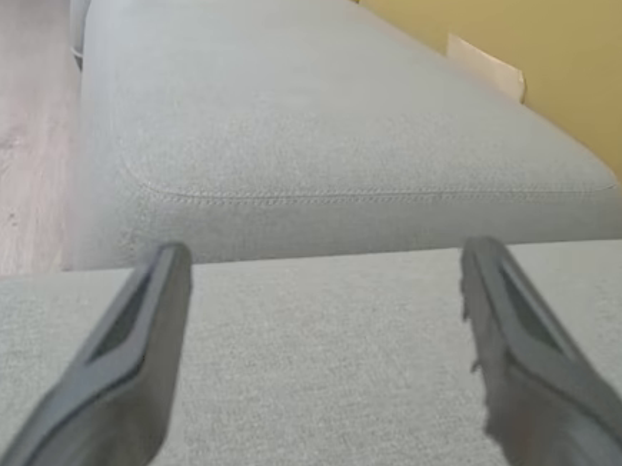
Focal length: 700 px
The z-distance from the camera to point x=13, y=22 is 235.6 centimeters.
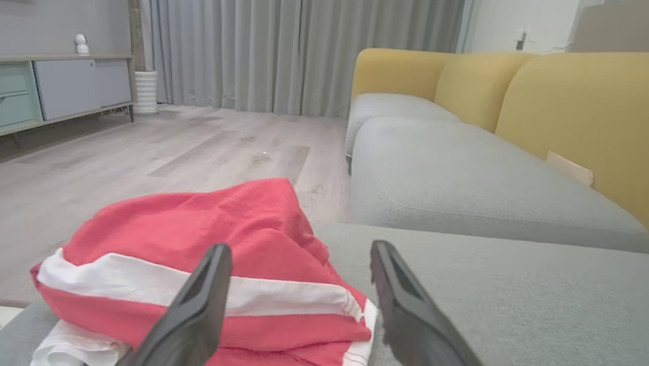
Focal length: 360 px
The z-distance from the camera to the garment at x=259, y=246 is 26.9 centimeters.
